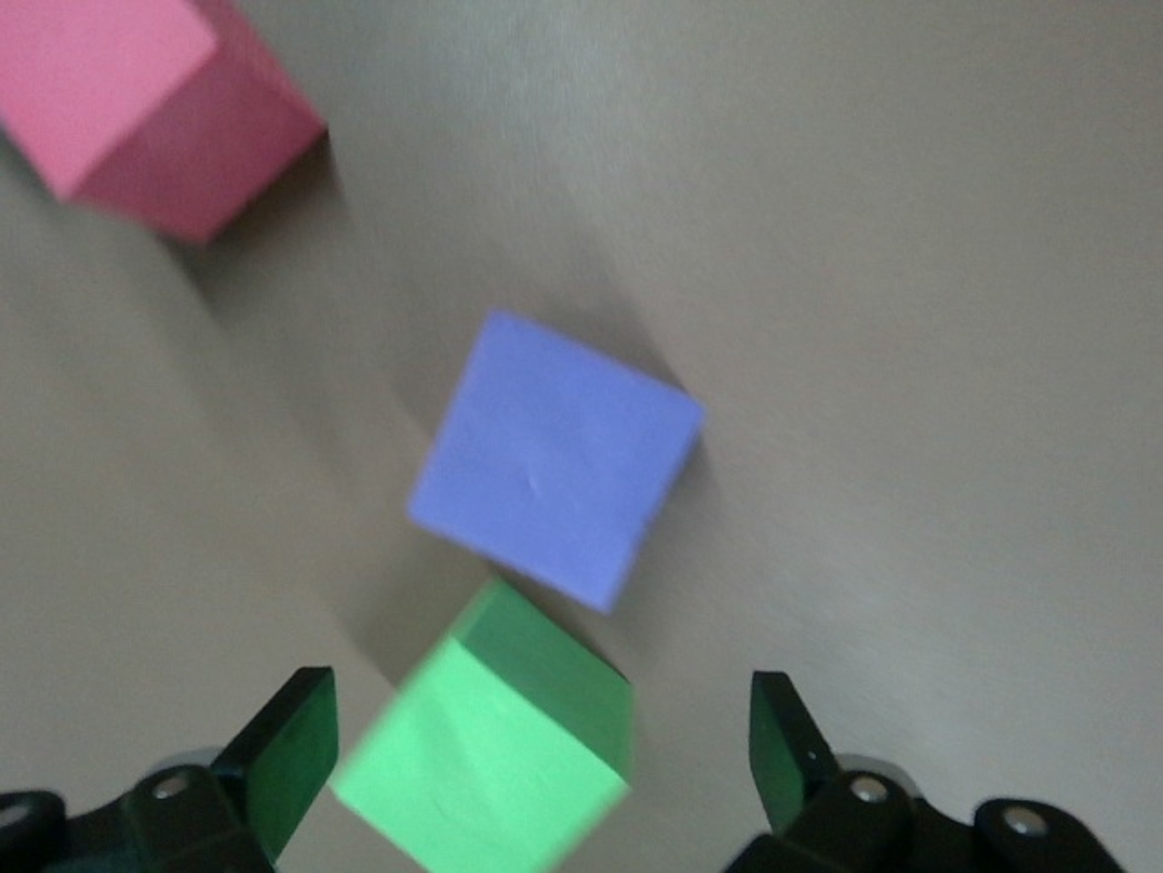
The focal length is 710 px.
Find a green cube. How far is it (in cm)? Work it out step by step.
Location: (486, 746)
Edge pixels: (407, 679), (591, 828)
Apparent size = √((591 - 407)² + (828 - 679)²) = 237 px
True size ≈ 6.5 cm
Depth = focal length · true size / apparent size = 710 · 6.5 / 237 = 19.5 cm
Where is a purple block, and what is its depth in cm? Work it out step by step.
Location: (555, 462)
Edge pixels: (447, 407), (658, 510)
Apparent size = √((658 - 447)² + (510 - 407)²) = 235 px
True size ≈ 6.0 cm
Depth = focal length · true size / apparent size = 710 · 6.0 / 235 = 18.1 cm
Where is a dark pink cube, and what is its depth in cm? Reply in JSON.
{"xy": [155, 108], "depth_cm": 18.1}
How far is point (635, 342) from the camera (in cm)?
23.6
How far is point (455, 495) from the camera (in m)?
0.185
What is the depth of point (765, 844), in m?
0.084
